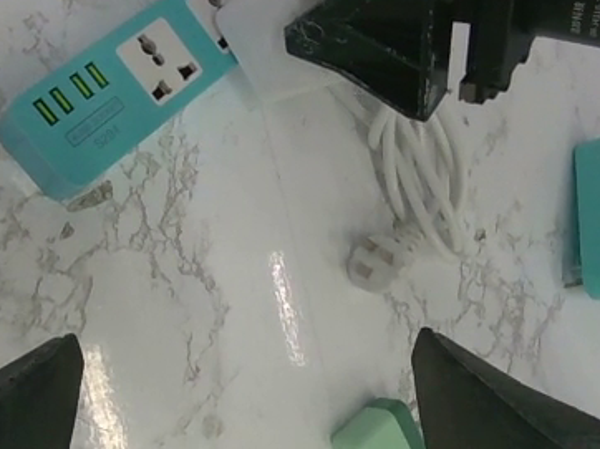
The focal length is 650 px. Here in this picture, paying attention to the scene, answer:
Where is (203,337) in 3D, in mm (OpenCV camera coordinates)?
(-52, 60, 342)

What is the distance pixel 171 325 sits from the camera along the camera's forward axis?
13.11 inches

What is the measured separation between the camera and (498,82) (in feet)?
0.808

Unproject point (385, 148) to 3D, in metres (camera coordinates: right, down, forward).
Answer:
(0.054, -0.048, 0.426)

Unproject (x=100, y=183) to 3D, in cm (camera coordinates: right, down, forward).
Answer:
(-10.1, -2.1, 32.3)

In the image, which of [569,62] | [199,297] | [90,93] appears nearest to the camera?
[90,93]

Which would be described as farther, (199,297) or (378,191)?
(378,191)

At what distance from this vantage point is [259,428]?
1.156 feet

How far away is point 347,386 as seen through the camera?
0.391 m

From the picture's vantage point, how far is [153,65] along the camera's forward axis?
12.49 inches

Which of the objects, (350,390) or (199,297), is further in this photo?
(350,390)

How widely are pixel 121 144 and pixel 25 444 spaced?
21.3 cm

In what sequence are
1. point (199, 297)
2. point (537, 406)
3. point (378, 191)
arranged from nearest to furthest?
point (537, 406)
point (199, 297)
point (378, 191)

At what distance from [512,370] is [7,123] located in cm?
37.7

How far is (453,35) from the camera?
25.7 cm

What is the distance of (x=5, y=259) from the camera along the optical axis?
0.955 feet

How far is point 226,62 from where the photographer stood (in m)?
0.341

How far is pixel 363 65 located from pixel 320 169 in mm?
128

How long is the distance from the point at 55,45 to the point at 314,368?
22.5 centimetres

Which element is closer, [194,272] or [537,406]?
[537,406]

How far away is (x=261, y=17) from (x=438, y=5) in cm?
10.5

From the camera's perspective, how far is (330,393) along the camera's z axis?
38.3 cm

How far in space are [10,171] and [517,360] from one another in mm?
370
